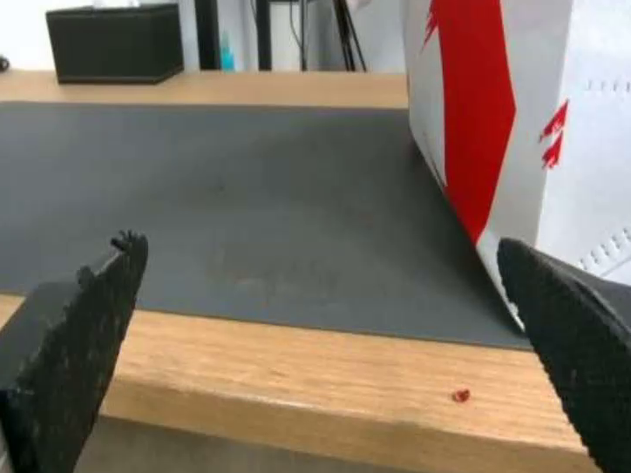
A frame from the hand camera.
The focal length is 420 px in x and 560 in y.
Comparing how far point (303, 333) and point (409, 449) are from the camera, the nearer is point (409, 449).
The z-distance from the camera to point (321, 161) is 45.1 cm.
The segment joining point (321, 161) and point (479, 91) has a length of 22.7 cm.
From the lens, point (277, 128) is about 53.4 cm away.
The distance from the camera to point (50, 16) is 73.1 cm.
